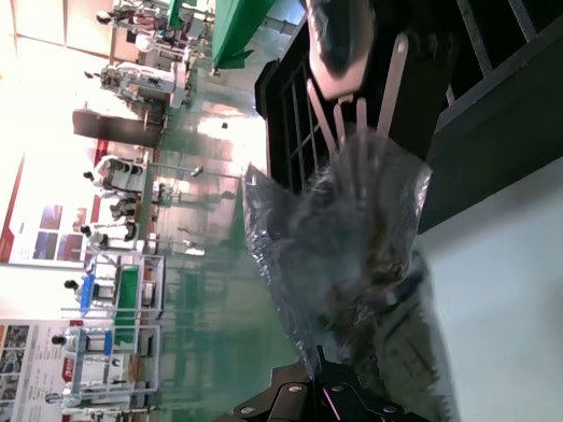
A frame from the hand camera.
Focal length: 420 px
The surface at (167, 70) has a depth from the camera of 21.3 feet.
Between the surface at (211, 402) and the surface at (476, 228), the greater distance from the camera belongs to the surface at (211, 402).
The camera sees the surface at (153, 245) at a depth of 23.7 feet.
